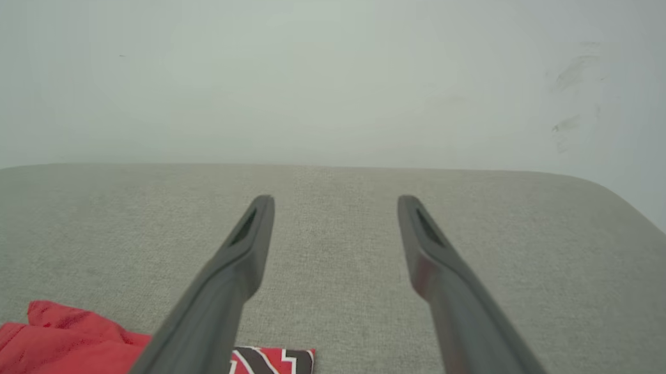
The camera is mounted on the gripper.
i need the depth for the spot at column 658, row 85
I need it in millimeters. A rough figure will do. 516 millimeters
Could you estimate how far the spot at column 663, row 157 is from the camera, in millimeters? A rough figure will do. 573 millimeters
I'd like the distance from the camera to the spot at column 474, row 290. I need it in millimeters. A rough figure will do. 72 millimeters
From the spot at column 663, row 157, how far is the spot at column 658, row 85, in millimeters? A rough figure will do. 150 millimeters
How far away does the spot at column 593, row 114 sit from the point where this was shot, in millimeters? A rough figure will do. 554 millimeters
